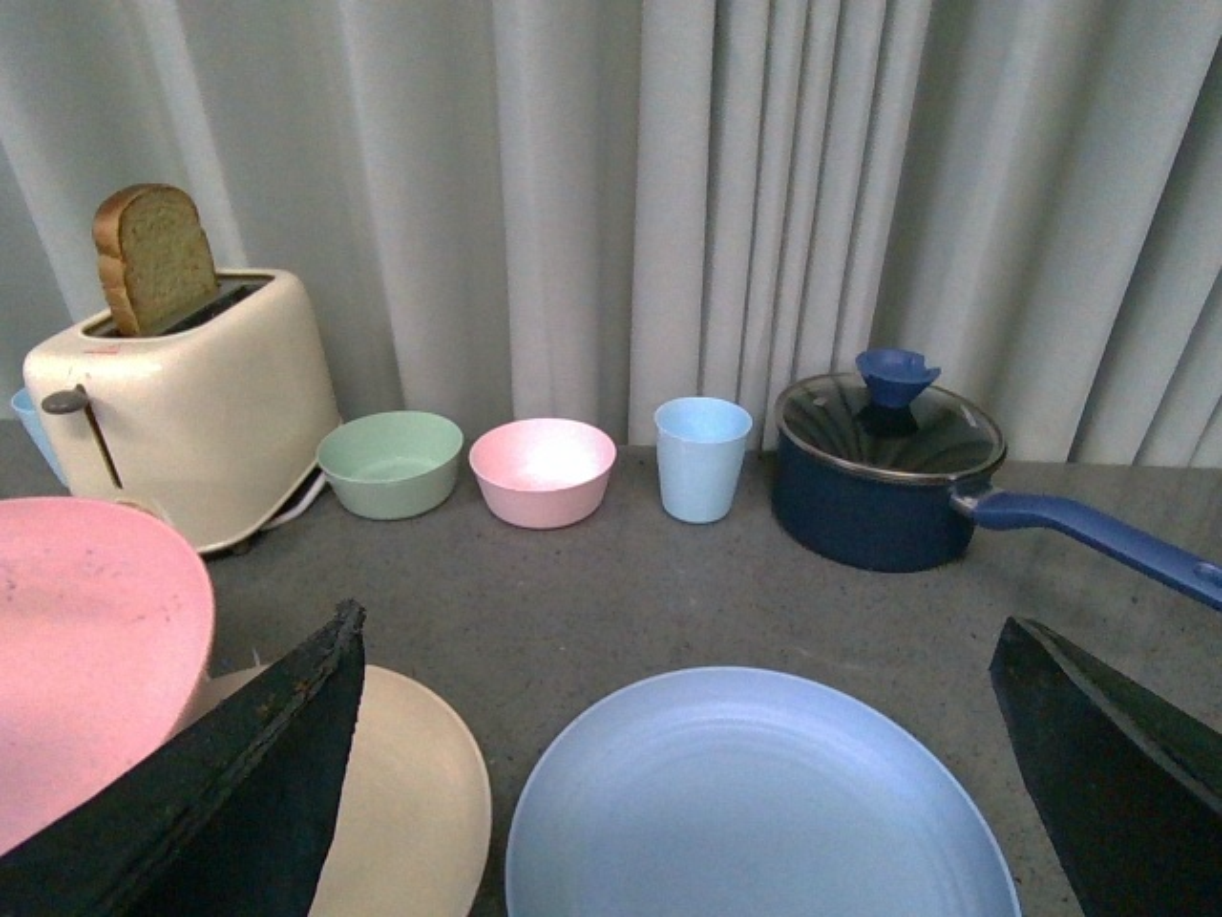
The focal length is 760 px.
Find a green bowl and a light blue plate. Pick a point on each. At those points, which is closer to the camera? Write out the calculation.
Green bowl: pixel (388, 463), depth ≈ 67.7 cm
Light blue plate: pixel (711, 791), depth ≈ 39.2 cm
Comparison: 39.2 < 67.7
Answer: light blue plate
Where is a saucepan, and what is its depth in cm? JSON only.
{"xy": [888, 459], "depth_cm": 52.9}
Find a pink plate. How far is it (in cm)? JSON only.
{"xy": [107, 616], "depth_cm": 35.5}
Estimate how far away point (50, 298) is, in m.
0.703
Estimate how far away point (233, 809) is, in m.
0.070
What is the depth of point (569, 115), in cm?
56.8
